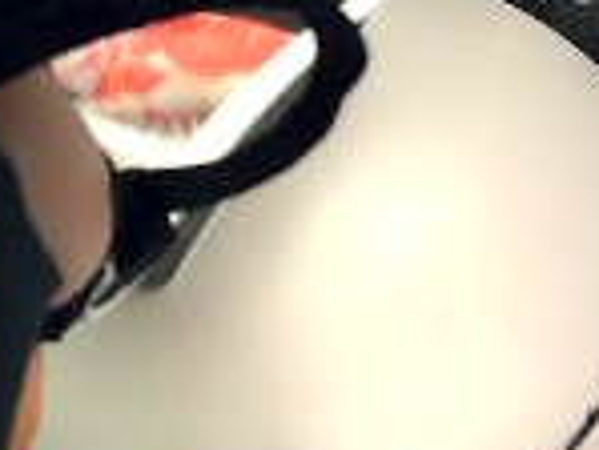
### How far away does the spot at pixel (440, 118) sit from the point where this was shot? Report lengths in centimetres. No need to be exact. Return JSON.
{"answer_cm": 36}

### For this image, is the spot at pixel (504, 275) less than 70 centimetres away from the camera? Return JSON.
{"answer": true}

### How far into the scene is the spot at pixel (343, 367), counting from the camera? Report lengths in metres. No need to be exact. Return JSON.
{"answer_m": 0.25}

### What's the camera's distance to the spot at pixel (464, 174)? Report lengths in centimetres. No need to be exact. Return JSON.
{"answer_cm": 33}

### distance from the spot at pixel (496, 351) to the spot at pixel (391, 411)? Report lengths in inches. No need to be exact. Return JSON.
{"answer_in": 5}

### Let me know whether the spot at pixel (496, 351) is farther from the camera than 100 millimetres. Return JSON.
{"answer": true}

